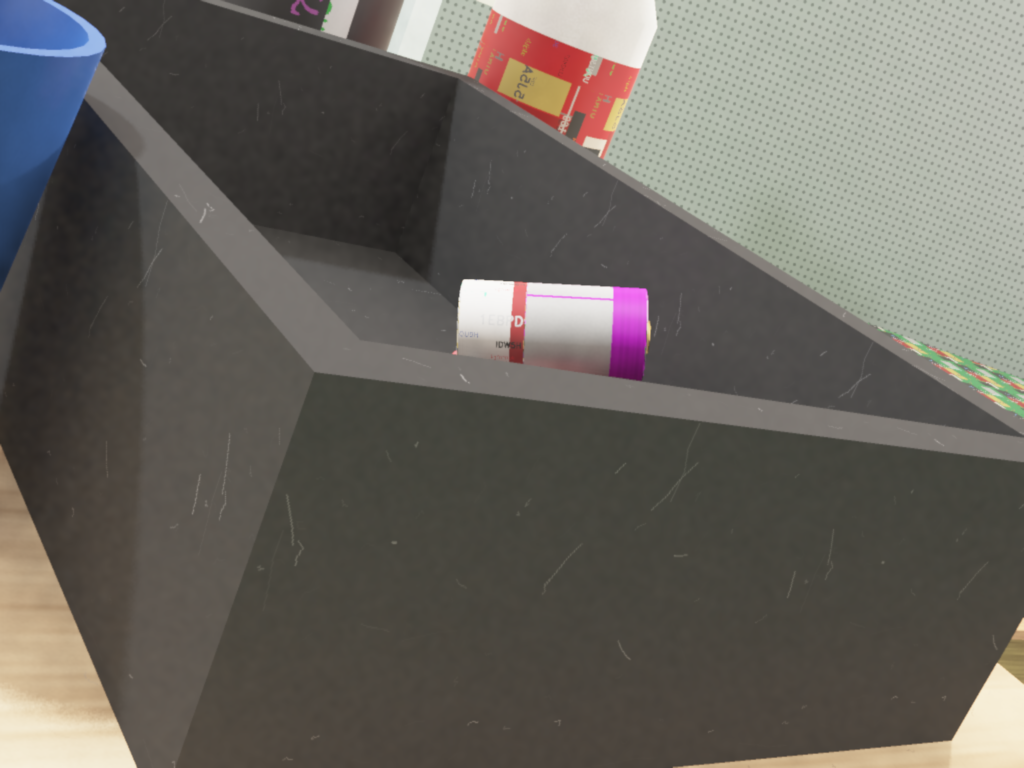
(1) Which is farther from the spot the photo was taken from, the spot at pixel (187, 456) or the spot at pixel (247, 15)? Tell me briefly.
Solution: The spot at pixel (247, 15), by depth.
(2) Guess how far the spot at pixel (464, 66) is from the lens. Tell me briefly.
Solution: 3772 mm or so.
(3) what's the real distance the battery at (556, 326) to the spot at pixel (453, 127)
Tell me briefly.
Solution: The distance is about 172 mm.
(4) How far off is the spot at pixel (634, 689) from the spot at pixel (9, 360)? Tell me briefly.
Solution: Around 147 mm.
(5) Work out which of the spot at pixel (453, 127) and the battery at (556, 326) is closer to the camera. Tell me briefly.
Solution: It looks like the battery at (556, 326) is nearer.
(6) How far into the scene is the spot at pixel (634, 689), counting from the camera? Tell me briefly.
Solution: Somewhere near 241 mm.
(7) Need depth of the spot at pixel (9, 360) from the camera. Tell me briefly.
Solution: Somewhere near 278 mm.
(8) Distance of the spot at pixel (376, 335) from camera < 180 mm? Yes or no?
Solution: No.
